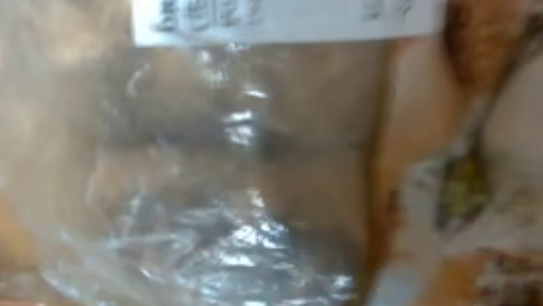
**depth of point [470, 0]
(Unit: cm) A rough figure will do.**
Around 10 centimetres.

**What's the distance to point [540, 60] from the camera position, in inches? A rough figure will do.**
Around 4 inches.

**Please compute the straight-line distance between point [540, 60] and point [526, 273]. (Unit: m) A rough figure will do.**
Around 0.04 metres.

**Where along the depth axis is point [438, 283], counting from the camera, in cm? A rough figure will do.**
Around 12 centimetres.

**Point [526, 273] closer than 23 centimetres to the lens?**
Yes.

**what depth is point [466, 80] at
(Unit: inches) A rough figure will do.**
Around 4 inches.

